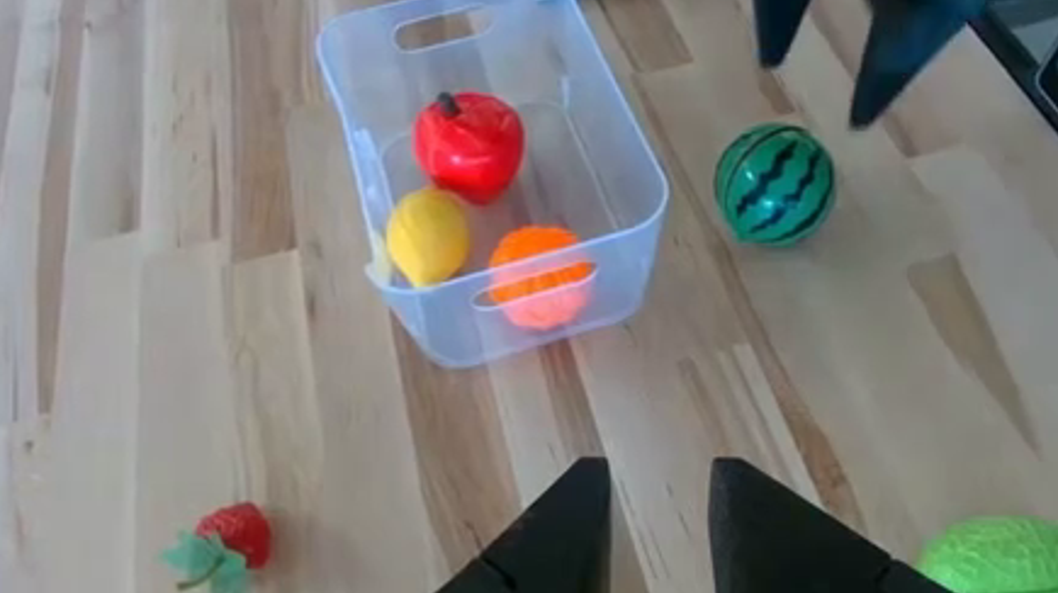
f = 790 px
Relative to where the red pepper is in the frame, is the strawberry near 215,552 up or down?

down

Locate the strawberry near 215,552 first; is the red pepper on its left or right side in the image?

right

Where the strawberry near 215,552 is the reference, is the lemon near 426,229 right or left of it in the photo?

right

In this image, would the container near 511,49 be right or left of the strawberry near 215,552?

right

